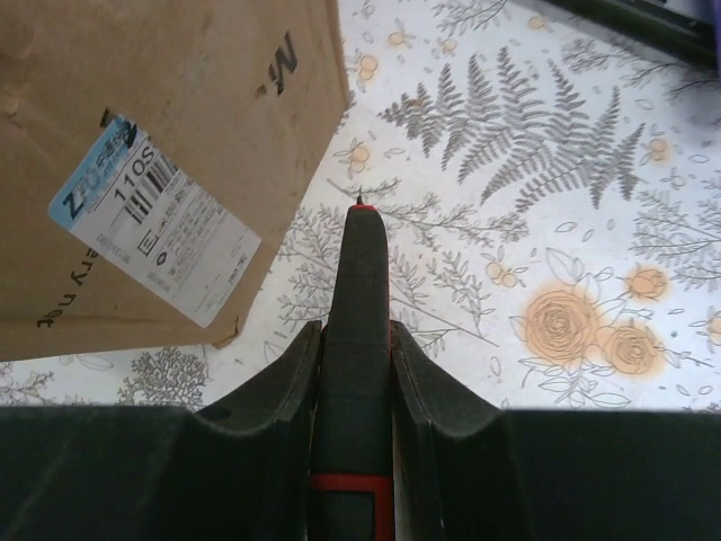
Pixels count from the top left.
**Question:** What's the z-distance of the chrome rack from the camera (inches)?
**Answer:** Chrome rack not found

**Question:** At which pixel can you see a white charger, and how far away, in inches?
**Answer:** Not found

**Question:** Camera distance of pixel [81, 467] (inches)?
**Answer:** 1.2

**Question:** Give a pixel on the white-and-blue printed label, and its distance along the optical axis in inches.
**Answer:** [152, 225], 5.7 inches

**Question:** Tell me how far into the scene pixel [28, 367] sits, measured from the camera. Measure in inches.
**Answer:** 10.2

